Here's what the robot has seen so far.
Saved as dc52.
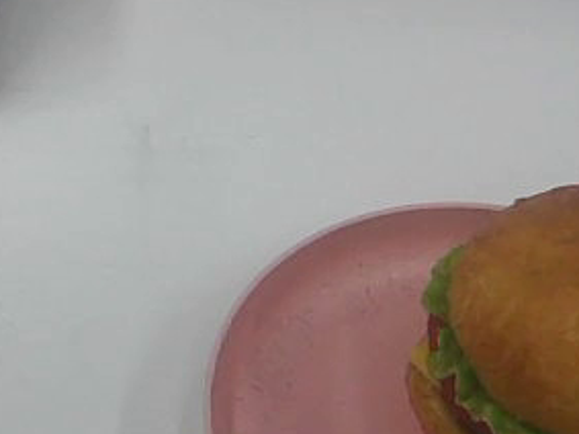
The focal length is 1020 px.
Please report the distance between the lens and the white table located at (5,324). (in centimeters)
43.8 cm
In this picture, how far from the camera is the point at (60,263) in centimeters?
46.3 cm
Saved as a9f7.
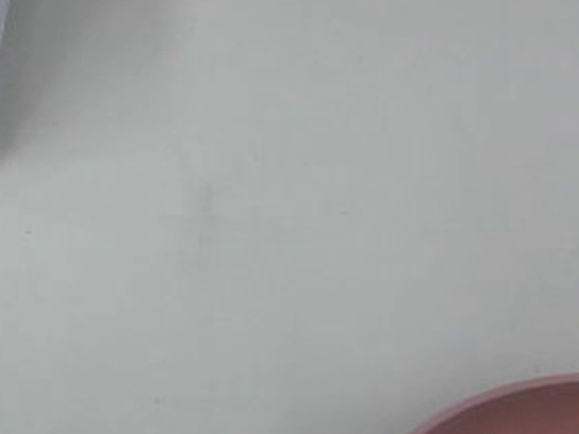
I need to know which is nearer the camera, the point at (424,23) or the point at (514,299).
the point at (514,299)
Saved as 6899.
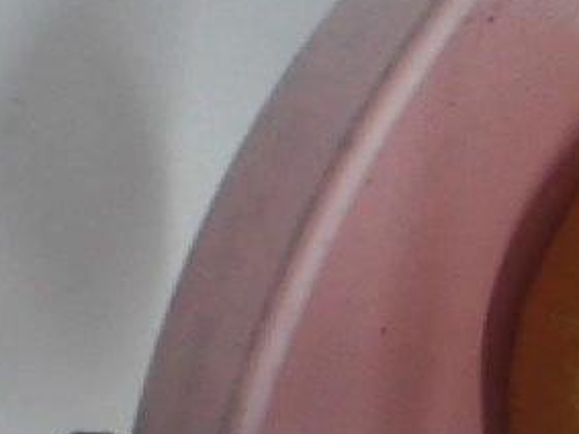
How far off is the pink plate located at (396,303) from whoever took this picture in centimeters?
14.3 cm
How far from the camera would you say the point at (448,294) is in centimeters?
15.1 cm
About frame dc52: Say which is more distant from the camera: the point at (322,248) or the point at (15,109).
the point at (15,109)
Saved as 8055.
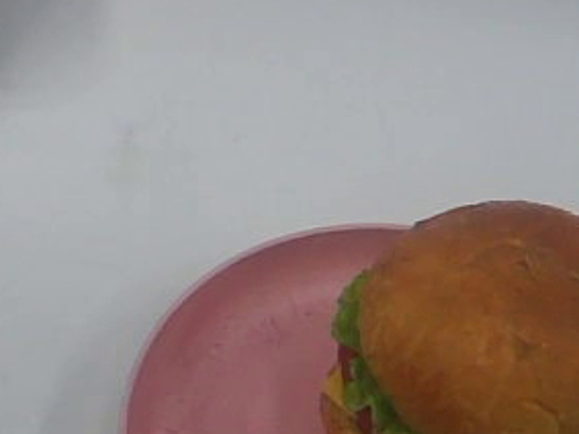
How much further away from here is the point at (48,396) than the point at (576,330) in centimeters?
8.4 cm
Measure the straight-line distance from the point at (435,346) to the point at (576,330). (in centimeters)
4.1 cm
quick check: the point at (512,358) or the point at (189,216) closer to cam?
the point at (512,358)
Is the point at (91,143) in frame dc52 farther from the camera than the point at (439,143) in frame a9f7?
yes
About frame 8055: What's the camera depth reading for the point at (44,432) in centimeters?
39.5 cm
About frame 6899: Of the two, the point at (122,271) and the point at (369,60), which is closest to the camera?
the point at (369,60)
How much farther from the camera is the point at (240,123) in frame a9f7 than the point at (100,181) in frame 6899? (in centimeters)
22.1 cm
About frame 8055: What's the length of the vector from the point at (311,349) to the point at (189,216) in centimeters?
9.8 cm
